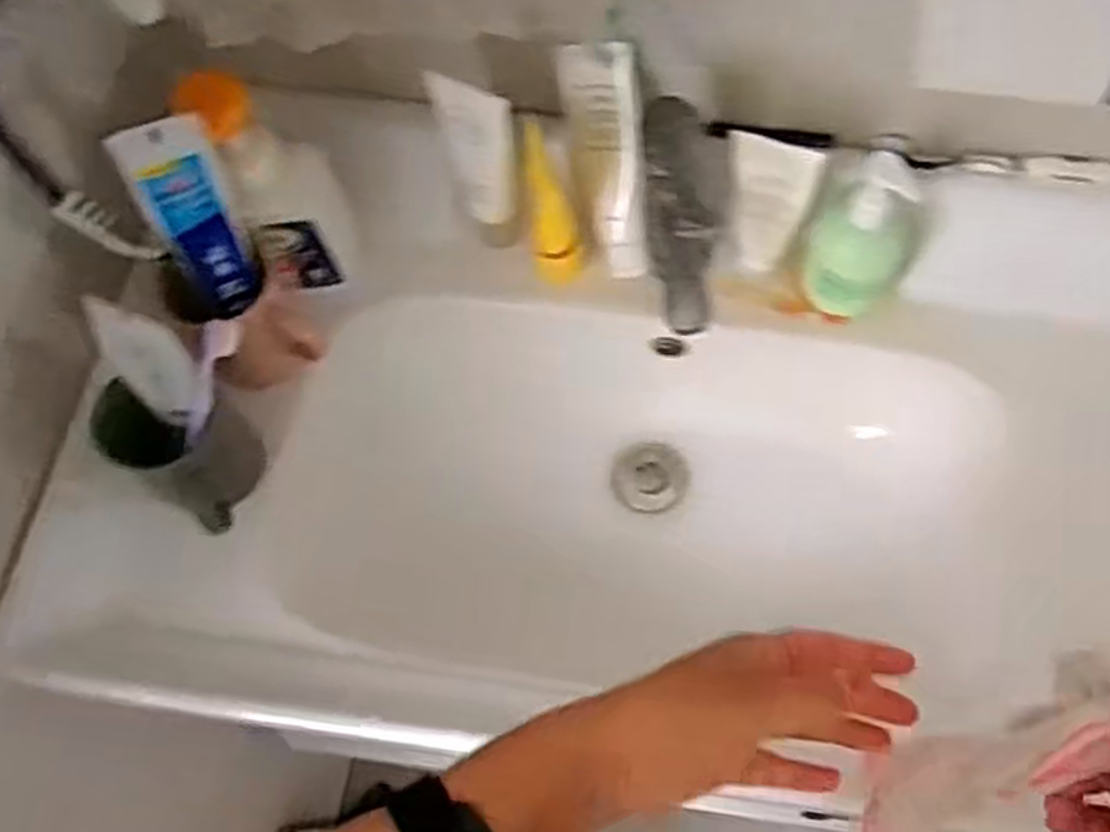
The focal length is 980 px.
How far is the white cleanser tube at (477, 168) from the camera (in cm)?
70.7
